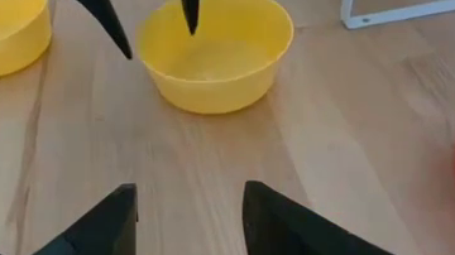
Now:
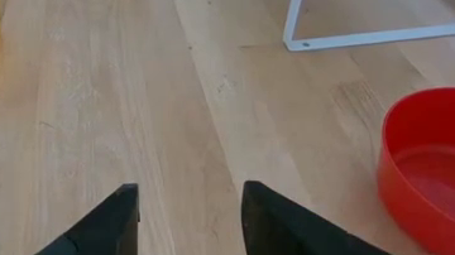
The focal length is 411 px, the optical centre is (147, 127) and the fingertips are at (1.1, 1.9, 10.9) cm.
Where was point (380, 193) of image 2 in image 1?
out of view
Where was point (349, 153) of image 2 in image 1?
[423, 133]
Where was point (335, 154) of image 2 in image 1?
[407, 135]
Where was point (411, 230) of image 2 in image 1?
out of view
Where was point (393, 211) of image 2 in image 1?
out of view
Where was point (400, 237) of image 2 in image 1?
out of view
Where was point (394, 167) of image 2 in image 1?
out of view
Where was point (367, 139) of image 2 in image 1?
[442, 117]
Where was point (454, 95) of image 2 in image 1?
out of view
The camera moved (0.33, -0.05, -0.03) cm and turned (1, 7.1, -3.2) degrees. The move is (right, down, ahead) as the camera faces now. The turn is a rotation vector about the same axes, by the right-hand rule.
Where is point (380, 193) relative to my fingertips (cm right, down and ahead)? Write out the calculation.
In image 1: out of view, so can't triangulate
Estimated depth ≈ 26.4 cm
Right of the camera = (x - centre x) · depth / focal length = (380 - 147) · 26.4 / 411 = 15.0 cm
Down from the camera = (y - centre y) · depth / focal length = (193 - 127) · 26.4 / 411 = 4.2 cm
From the fingertips = (right, down, depth) - fingertips = (15.0, 4.2, 26.4) - (1.1, 1.9, 10.9) = (13.9, 2.3, 15.5) cm
Is that point where the fingertips would close? no
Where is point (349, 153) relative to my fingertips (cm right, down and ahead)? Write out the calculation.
In image 1: (423, 133)
Lens distortion: small
With the camera's turn undone = (423, 133) rotated by (-1, -7.1, 3.2) degrees = (354, 152)
Disparity in x = 354 - 349 = 5 px, too small to triangulate
Estimated depth ≈ 29.3 cm
Right of the camera = (x - centre x) · depth / focal length = (349 - 147) · 29.3 / 411 = 14.4 cm
Down from the camera = (y - centre y) · depth / focal length = (153 - 127) · 29.3 / 411 = 1.9 cm
From the fingertips = (right, down, depth) - fingertips = (14.4, 1.9, 29.3) - (1.1, 1.9, 10.9) = (13.3, 0.0, 18.4) cm
Is that point where the fingertips would close? no
